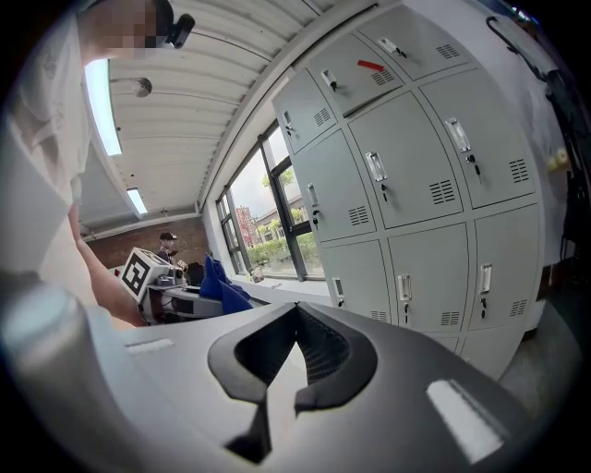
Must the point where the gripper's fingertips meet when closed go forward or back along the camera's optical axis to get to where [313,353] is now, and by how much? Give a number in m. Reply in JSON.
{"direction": "back", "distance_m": 0.026}

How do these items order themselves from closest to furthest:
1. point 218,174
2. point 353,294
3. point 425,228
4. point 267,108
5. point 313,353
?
point 313,353 < point 425,228 < point 353,294 < point 267,108 < point 218,174

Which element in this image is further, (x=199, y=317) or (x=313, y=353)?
(x=199, y=317)

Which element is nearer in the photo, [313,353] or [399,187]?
[313,353]

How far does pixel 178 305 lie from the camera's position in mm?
157

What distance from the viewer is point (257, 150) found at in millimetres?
2040

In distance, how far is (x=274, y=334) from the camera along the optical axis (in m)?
0.077

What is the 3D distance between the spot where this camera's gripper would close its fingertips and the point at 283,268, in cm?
221.4

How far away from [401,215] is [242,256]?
3248mm

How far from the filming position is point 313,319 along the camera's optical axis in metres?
0.083

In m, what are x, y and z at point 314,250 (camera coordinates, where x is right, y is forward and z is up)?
(0.212, 1.739, -0.188)

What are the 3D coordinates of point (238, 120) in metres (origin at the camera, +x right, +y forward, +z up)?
(-0.792, 1.480, 1.552)

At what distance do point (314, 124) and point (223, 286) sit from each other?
0.678m

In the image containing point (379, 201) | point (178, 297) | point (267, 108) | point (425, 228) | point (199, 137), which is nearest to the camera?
point (178, 297)

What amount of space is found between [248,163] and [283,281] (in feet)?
7.050

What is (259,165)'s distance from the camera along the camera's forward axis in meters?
2.120

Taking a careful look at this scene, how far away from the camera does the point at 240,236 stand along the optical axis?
310.7 centimetres

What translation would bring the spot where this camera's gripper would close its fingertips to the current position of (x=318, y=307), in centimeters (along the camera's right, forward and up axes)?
(2.2, -1.2, 0.1)

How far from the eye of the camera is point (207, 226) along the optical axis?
4.034 m

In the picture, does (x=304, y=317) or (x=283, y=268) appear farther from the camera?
(x=283, y=268)

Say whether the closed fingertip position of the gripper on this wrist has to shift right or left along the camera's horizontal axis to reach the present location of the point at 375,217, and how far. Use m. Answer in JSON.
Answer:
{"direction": "right", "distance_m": 0.280}

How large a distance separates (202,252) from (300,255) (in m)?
3.962

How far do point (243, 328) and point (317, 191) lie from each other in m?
0.592

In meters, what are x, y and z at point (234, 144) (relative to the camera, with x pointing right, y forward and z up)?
(-1.010, 1.878, 1.453)

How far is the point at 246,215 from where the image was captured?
278.8cm

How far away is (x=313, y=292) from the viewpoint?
1.425 meters

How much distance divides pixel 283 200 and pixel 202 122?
1660 millimetres
